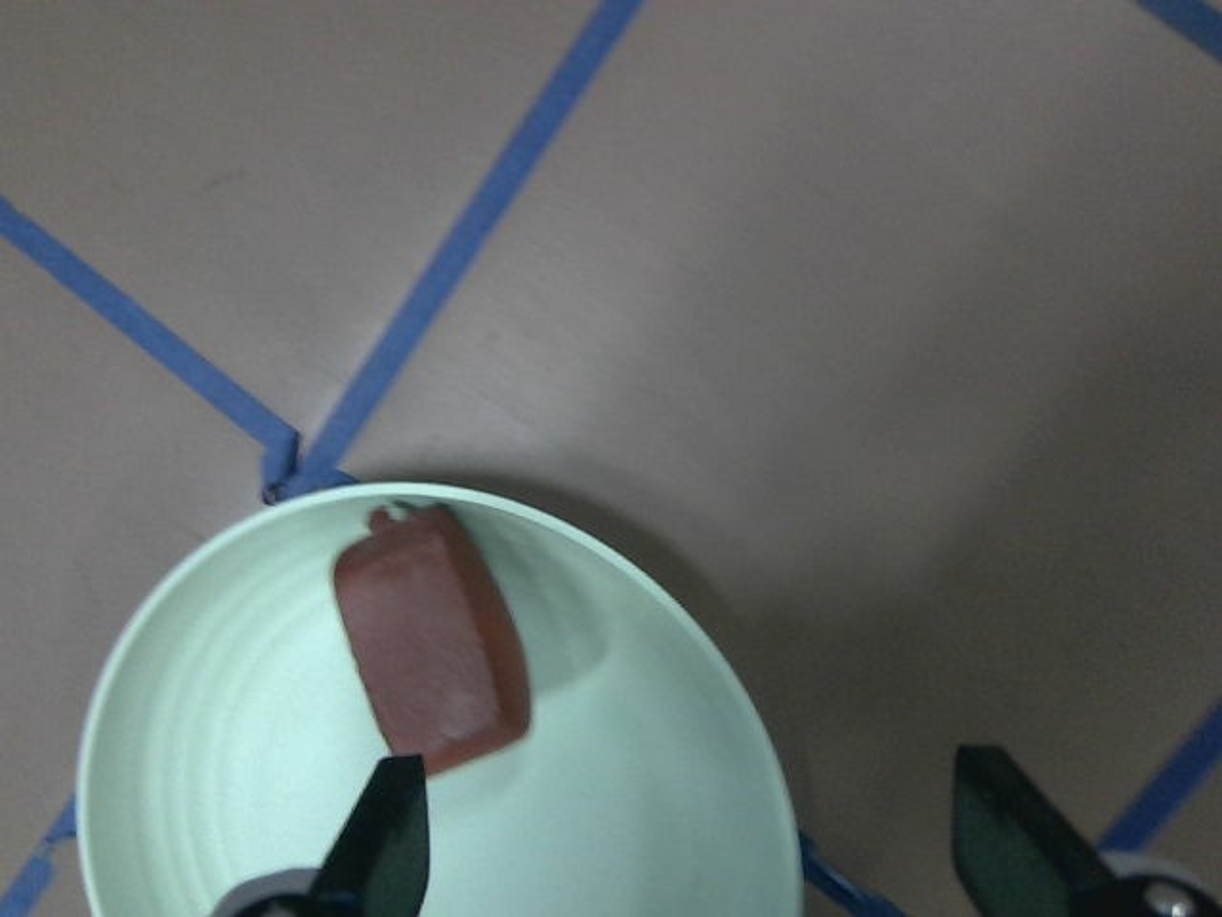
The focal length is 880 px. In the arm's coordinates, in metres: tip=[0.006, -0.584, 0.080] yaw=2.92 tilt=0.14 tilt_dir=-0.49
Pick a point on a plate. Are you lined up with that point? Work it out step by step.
Plate: pixel (231, 749)
Going straight down, the gripper lands at: (698, 669)
Offset right in the picture ≈ -0.133 m
Offset up in the picture ≈ -0.029 m
Picture right, in the arm's axes = (cos(yaw), sin(yaw)) = (cos(2.92), sin(2.92)) = (-0.976, 0.220)
Picture up, in the arm's axes = (-sin(yaw), cos(yaw)) = (-0.220, -0.976)
Move = offset right × picture right + offset up × picture up = -0.133 × (-0.976, 0.220) + (-0.029) × (-0.220, -0.976) = (0.136, -0.001) m
New position = tip + move = (0.006, -0.584) + (0.136, -0.001) = (0.142, -0.585) m
Distance to move = √(0.136² + (-0.001)²) = 0.136 m
Lined up (within 0.02 m)? 0.136 ≥ 0.02, so no
